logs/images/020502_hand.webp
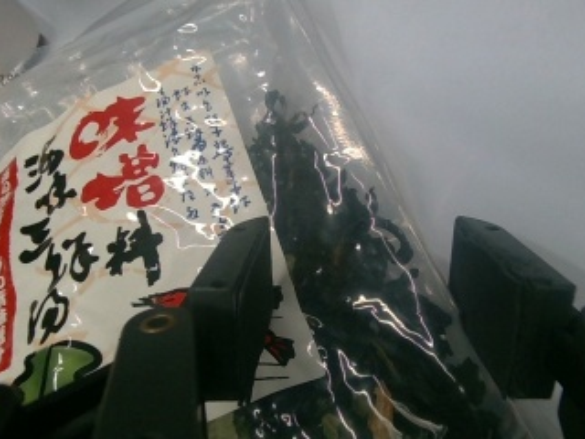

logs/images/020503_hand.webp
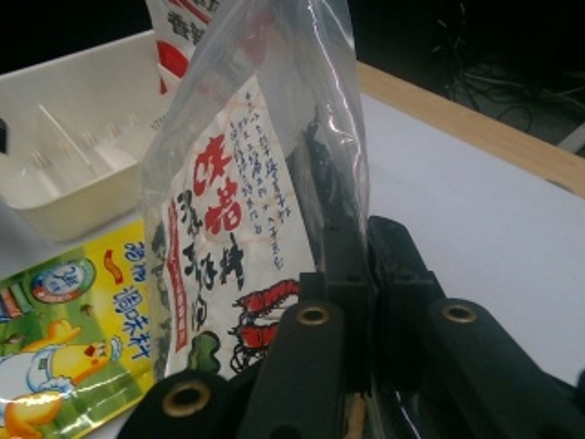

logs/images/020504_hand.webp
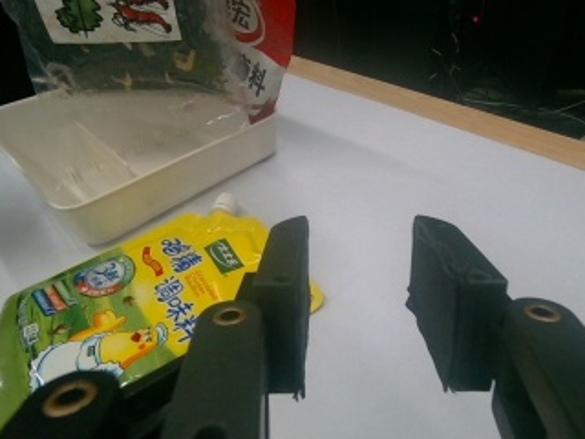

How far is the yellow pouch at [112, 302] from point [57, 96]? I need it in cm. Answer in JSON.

{"result_cm": 22.9}

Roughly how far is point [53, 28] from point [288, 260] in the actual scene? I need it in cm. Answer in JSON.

{"result_cm": 32.8}

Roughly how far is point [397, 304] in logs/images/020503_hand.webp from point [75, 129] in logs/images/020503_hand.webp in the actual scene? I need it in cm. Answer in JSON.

{"result_cm": 44.1}

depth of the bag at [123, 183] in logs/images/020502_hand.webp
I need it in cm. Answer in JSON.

{"result_cm": 12.8}

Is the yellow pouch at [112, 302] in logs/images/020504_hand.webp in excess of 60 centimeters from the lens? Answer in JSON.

{"result": false}

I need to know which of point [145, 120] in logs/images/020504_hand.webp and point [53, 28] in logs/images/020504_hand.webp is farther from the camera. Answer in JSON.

{"result": "point [145, 120] in logs/images/020504_hand.webp"}

